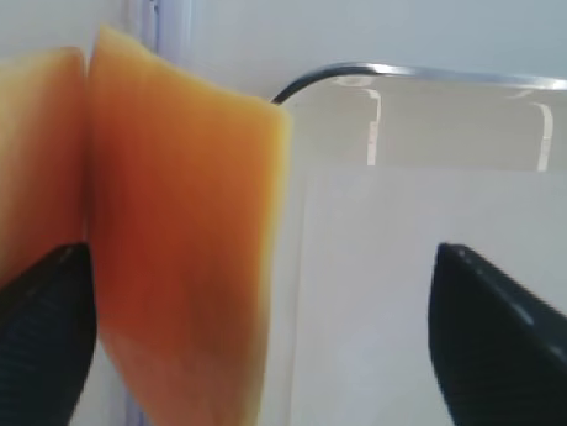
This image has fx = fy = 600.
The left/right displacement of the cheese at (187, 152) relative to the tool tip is 1.4cm left.
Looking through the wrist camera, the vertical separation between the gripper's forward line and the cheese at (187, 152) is 2.5cm up.
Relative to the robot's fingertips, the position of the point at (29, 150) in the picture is higher.
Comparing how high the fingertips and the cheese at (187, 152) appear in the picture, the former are lower.
